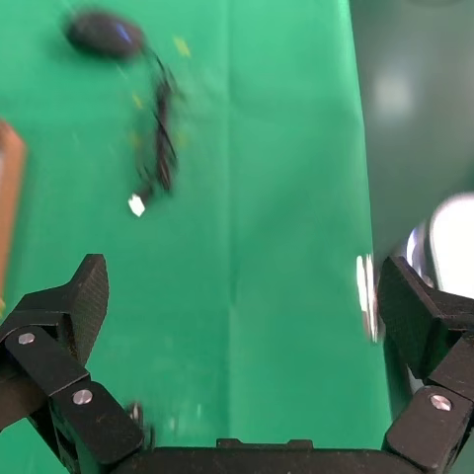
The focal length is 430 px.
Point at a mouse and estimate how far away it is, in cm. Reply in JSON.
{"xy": [105, 32], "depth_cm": 52.2}
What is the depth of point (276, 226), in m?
0.446
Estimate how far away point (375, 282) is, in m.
0.424
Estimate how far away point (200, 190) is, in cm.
46.3
